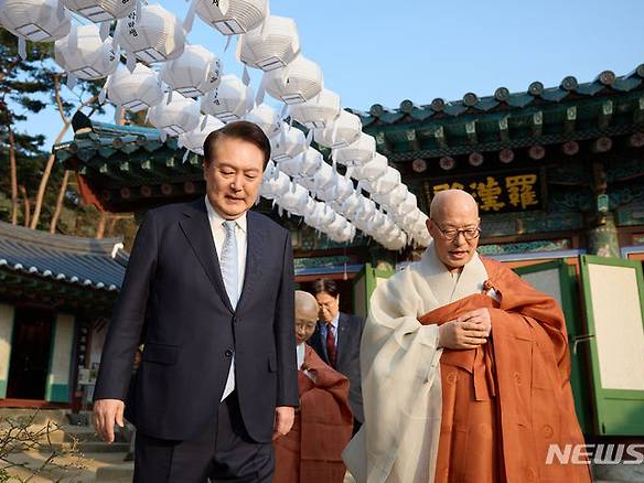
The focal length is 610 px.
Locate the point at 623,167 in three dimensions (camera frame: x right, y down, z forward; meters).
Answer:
(3.88, -0.96, 7.83)

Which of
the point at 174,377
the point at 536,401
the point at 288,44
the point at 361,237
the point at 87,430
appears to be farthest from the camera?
the point at 87,430

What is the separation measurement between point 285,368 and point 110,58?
276 cm

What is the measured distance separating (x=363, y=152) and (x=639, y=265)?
4134mm

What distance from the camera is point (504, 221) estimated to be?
8358mm

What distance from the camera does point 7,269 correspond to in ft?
37.9

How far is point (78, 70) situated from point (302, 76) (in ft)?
4.86

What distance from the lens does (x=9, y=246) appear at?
1454 centimetres

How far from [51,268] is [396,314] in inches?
487

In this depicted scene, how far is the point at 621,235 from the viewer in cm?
784

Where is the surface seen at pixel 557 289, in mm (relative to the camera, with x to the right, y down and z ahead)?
(2829, 576, 7324)

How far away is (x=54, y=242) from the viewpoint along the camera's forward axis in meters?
16.3

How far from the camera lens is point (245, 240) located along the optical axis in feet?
7.43

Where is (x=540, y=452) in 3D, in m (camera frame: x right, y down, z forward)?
(0.94, 0.91, 2.63)

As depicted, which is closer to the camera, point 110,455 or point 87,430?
point 110,455

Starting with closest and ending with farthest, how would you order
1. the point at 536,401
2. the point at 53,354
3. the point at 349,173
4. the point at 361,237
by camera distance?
the point at 536,401
the point at 349,173
the point at 361,237
the point at 53,354

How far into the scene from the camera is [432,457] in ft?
8.79

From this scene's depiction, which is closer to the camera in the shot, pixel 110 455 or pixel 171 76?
pixel 171 76

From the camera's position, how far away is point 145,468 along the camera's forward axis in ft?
6.43

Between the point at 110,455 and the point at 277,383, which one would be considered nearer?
the point at 277,383

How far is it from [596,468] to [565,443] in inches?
191

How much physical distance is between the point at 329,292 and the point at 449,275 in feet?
6.89

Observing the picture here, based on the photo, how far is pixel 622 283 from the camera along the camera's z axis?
23.6 ft
